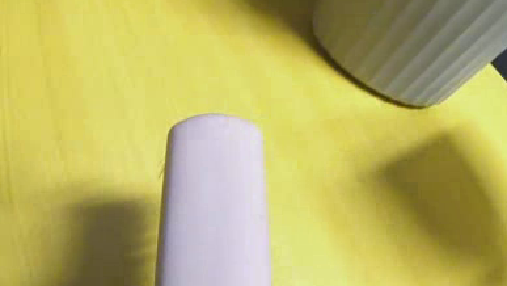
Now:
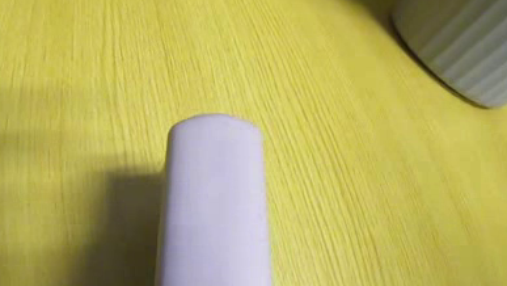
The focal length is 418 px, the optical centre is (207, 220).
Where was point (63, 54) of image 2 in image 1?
out of view
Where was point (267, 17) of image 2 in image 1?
[171, 44]
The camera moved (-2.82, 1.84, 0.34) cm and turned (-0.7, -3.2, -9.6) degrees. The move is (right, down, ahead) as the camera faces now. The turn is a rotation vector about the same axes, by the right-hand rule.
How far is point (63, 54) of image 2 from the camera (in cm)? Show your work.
Match in image 1: out of view, so can't triangulate
Estimated depth ~ 20.0 cm
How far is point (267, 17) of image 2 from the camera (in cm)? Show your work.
Match in image 1: (171, 44)
Lens distortion: too large to triangulate
Estimated depth ~ 25.3 cm
